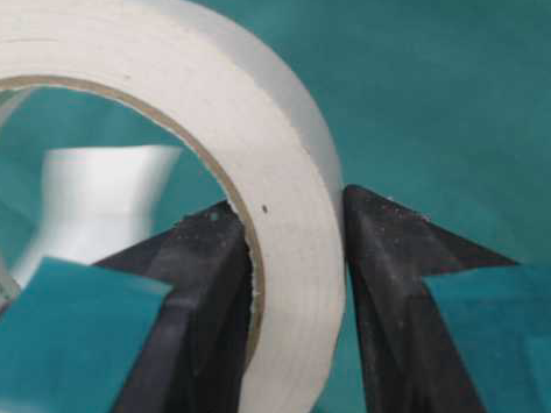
[INFO] duct tape pixel: (188, 66)
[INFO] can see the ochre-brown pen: No
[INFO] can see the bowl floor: No
